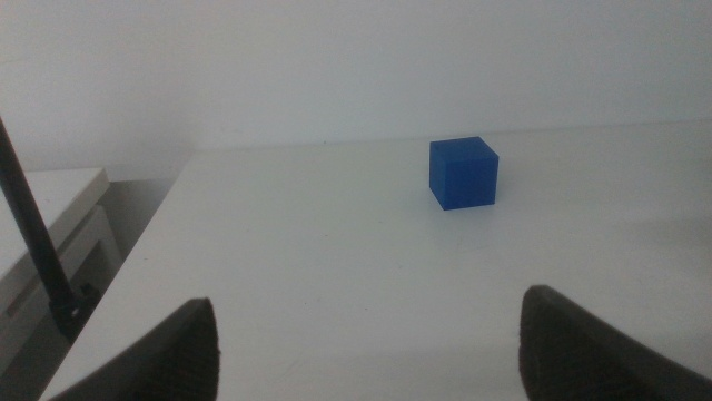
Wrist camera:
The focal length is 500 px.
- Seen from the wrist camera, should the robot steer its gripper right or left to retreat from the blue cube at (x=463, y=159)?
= left
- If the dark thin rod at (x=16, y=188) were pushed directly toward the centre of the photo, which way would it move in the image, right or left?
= right
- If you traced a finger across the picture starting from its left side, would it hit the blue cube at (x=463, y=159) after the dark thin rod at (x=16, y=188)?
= yes
